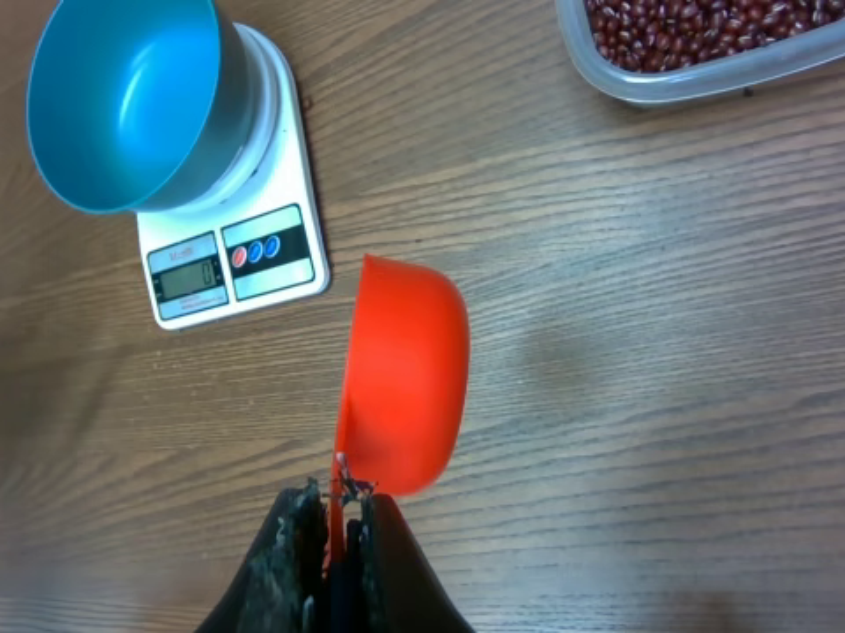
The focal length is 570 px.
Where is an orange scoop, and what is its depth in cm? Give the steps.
Location: (407, 352)
Endpoints: (345, 370), (466, 387)
Size in pixels = √((466 - 345)² + (387 - 370)²) = 122 px
Actual size ≈ 2.7 cm
Distance = focal length × actual size / size in pixels = 570 × 2.7 / 122 = 12.6 cm
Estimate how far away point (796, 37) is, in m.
0.238
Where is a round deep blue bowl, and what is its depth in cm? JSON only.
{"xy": [138, 94], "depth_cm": 43.0}
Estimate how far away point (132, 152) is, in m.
0.431
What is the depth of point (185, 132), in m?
0.414
